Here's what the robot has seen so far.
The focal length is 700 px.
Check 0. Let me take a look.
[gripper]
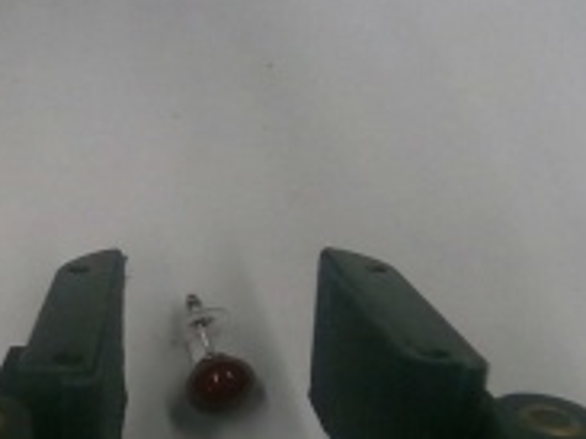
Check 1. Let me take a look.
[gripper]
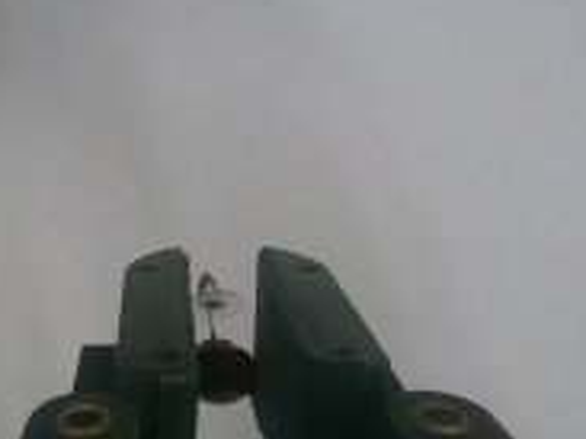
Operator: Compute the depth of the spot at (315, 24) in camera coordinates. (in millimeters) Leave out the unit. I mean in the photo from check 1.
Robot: 227
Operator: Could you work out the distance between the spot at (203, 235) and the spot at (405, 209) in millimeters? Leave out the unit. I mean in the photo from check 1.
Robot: 58
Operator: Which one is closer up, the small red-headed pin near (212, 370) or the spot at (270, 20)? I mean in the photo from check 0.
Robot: small red-headed pin near (212, 370)
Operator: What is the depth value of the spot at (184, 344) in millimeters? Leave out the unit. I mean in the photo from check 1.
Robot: 80
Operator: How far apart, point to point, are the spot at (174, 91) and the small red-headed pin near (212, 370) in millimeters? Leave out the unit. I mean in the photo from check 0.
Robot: 59
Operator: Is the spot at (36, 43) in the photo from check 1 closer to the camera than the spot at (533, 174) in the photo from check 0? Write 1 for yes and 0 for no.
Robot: 0
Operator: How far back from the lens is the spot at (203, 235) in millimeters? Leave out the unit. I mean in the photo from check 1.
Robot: 186
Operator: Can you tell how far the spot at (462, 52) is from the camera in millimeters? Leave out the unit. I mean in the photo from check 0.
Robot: 156
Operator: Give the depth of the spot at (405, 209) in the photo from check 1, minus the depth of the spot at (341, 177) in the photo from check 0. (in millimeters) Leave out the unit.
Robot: 67
